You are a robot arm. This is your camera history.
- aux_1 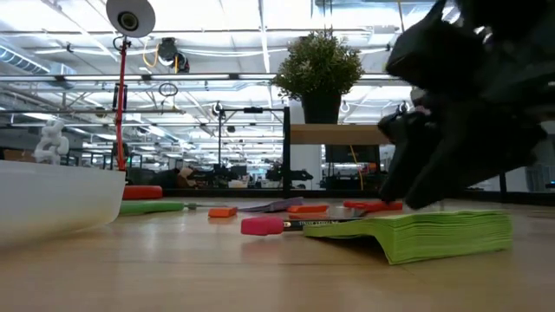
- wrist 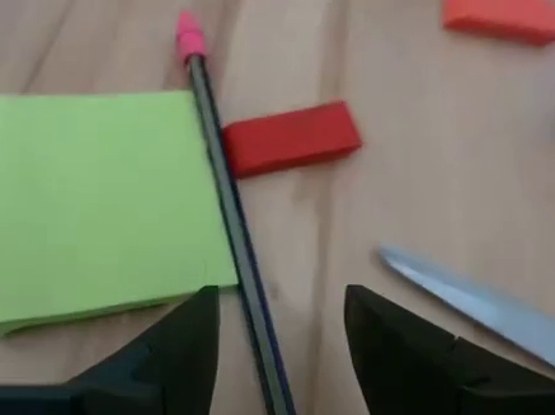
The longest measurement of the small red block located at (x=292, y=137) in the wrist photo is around 4.7 centimetres.
